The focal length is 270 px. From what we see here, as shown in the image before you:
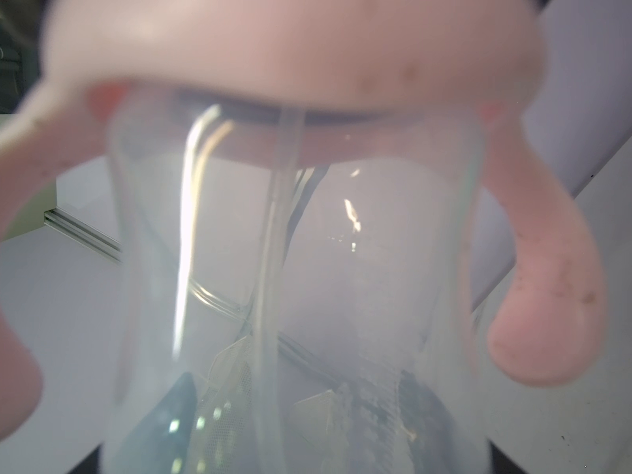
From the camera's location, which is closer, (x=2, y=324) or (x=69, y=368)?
(x=2, y=324)

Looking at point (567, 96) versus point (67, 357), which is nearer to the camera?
point (567, 96)

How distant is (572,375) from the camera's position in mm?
91

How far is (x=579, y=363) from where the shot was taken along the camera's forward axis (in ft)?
0.269

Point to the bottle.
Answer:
(378,267)

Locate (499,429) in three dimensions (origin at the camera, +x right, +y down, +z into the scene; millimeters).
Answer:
(232, 229, 358)

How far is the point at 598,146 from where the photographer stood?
412mm

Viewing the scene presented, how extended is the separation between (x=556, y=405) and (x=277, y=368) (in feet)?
1.054

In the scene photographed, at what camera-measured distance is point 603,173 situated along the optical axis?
0.386 meters

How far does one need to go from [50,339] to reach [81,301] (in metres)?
0.096

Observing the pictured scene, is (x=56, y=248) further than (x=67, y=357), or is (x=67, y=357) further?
(x=56, y=248)

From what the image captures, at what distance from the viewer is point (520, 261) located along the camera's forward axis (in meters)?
0.088

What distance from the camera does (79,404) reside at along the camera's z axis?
1.310 ft

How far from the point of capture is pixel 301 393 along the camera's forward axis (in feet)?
0.635

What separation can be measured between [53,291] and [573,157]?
97.0cm

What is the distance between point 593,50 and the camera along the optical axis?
0.376 metres

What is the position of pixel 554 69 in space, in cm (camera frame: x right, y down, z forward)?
(32.9, -21.8, 38.9)

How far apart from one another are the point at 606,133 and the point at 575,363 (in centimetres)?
49.9
